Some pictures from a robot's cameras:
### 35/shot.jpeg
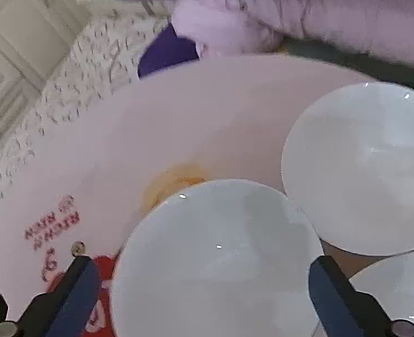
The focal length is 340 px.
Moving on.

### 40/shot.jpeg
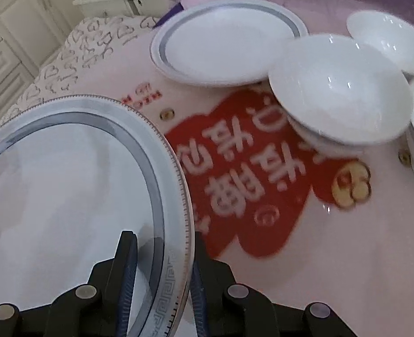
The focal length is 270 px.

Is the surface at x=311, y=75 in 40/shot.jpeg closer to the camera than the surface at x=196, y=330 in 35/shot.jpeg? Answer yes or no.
no
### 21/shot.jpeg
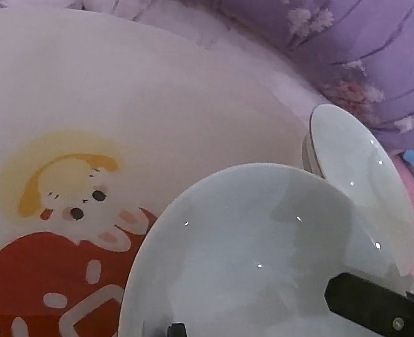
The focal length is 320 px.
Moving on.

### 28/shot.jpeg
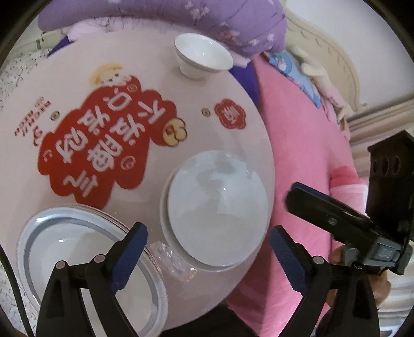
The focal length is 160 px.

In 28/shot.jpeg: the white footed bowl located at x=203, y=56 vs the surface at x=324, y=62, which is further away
the surface at x=324, y=62
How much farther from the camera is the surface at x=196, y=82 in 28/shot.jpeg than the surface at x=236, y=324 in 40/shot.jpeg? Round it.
27cm
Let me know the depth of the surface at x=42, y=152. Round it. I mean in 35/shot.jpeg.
roughly 42cm
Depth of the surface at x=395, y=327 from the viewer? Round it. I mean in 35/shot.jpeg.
roughly 7cm
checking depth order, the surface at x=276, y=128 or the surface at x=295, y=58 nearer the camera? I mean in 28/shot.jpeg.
the surface at x=276, y=128
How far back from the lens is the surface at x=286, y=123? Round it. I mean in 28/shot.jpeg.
roughly 77cm
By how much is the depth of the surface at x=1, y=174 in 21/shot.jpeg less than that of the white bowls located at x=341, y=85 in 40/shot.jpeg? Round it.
8cm
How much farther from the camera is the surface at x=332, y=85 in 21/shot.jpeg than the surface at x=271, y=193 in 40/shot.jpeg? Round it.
31cm
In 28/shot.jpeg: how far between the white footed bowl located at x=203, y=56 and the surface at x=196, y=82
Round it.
roughly 7cm
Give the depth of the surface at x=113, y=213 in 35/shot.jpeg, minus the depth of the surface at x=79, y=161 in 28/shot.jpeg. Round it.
11cm
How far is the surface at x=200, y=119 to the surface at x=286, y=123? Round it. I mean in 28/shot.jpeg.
roughly 64cm
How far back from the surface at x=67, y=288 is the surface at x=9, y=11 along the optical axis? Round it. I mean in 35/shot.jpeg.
roughly 138cm
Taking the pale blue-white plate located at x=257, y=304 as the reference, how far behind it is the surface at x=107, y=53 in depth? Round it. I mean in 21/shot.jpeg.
roughly 8cm
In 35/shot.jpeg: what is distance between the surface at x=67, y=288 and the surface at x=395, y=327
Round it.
roughly 9cm
